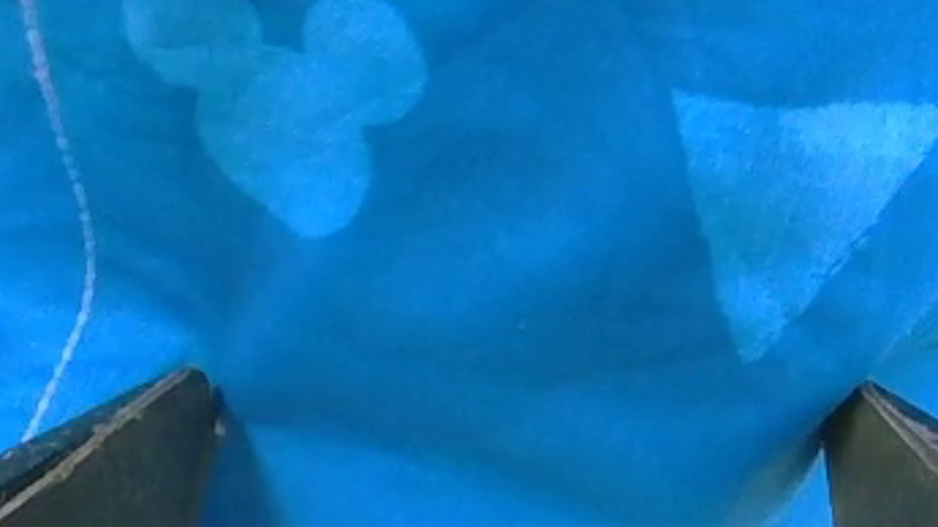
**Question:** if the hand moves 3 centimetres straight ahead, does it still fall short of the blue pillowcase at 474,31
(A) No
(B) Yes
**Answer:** (A)

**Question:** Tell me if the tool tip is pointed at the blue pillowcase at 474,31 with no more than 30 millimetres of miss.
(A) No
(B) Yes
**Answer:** (A)

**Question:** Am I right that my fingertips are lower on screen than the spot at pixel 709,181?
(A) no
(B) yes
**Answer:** (B)

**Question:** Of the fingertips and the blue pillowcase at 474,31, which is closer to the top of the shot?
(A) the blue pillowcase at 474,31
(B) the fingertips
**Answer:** (A)

